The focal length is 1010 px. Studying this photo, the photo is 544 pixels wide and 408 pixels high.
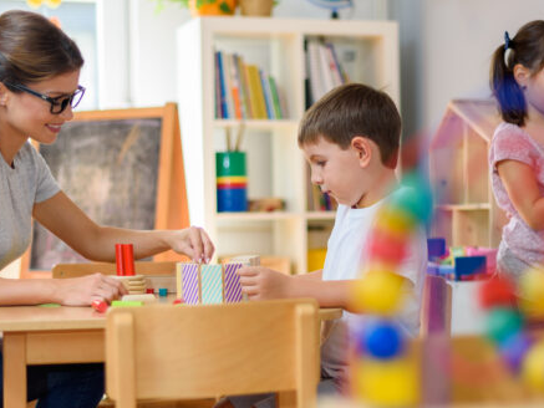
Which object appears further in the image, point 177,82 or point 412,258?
point 177,82

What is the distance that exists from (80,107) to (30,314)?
2.88 m

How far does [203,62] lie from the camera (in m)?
4.02

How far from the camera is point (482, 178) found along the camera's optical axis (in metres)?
3.39

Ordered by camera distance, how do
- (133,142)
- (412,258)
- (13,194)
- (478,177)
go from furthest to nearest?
(133,142), (478,177), (13,194), (412,258)

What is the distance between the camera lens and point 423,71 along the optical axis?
4380mm

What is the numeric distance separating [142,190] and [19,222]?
1887 mm

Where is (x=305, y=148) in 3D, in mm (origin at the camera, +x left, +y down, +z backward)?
(-69, -114, -2080)

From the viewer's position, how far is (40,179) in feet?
7.66

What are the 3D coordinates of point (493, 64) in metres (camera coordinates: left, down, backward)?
(-0.50, -0.32, -2.27)

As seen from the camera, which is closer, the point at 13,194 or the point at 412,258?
the point at 412,258

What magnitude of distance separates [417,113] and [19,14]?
103 inches

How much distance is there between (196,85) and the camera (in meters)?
4.10

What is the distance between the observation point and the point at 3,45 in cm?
206

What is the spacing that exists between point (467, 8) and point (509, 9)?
380 mm

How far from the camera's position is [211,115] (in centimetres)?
404

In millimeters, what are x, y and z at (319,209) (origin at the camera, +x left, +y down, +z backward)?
(-198, 23, -4220)

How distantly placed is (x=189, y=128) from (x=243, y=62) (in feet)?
1.19

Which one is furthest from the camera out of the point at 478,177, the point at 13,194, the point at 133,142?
the point at 133,142

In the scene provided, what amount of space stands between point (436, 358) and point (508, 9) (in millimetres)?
3160

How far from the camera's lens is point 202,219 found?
407cm

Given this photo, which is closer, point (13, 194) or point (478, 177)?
point (13, 194)

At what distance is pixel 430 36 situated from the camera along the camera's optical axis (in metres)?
4.30
